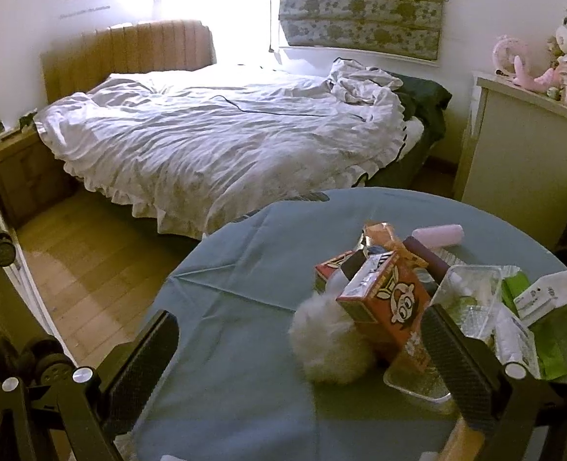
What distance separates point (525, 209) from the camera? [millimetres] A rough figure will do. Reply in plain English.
I'd estimate 666mm.
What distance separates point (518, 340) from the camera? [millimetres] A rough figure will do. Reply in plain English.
I'd estimate 176mm.
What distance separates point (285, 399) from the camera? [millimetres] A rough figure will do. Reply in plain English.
I'd estimate 206mm.
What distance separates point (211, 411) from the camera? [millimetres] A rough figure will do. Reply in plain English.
I'd estimate 194mm.
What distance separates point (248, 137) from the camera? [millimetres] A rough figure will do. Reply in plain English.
I'd estimate 827mm.
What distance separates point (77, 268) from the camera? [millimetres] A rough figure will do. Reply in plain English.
I'd estimate 1097mm.
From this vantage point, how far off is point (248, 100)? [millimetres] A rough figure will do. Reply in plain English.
I'd say 1535mm.
